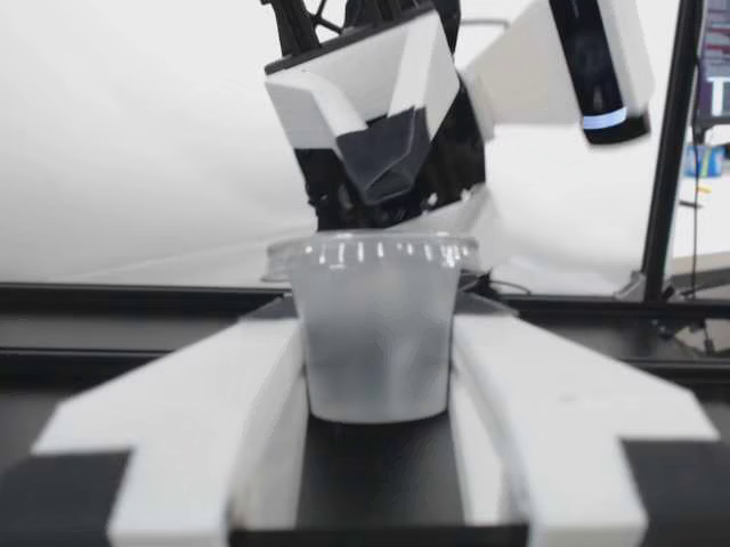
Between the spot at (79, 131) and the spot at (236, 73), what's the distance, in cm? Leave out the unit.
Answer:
18.9
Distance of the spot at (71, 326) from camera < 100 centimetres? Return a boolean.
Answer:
true
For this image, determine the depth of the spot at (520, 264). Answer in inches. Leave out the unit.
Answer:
34.3
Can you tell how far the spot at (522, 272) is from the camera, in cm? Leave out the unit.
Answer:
87.2
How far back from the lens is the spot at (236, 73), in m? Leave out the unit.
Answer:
0.828
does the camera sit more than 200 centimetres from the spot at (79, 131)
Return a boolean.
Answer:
false
